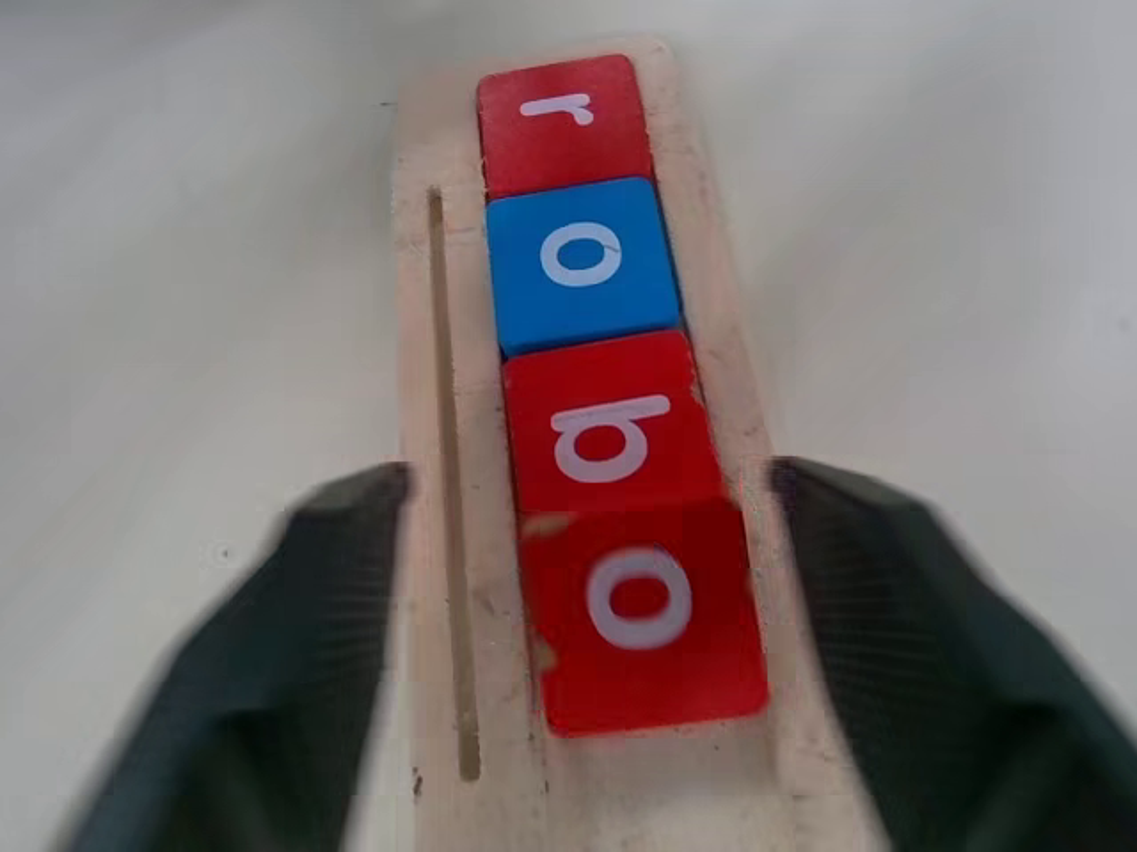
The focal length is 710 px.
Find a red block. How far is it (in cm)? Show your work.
Location: (629, 522)
Endpoints: (600, 342), (659, 725)
Span in pixels = sqrt((659 - 600)^2 + (725 - 342)^2) = 388 px
Physical span ≈ 5.5 cm
Depth = focal length * physical span / span in pixels = 710 * 5.5 / 388 = 10.1 cm
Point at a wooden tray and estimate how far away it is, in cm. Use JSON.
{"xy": [768, 781], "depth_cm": 9.3}
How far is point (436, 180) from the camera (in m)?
0.136
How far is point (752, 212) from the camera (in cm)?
13.5
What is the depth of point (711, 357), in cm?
11.6
